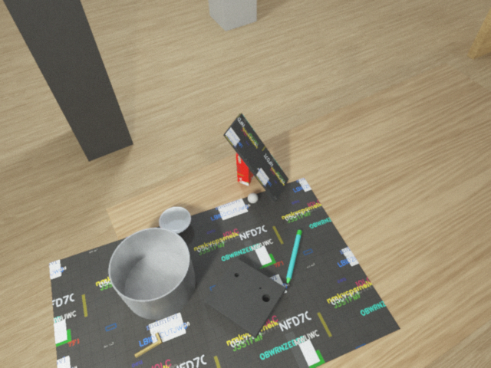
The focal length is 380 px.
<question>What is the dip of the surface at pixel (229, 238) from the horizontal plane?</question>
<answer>About 0 degrees.</answer>
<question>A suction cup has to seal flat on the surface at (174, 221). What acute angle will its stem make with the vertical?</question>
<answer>About 1 degree.</answer>
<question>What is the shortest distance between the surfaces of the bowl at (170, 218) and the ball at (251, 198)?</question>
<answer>About 15.6 centimeters.</answer>
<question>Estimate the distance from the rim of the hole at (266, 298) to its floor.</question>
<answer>About 1.9 centimeters.</answer>
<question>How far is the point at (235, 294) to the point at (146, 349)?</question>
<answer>About 21.2 centimeters.</answer>
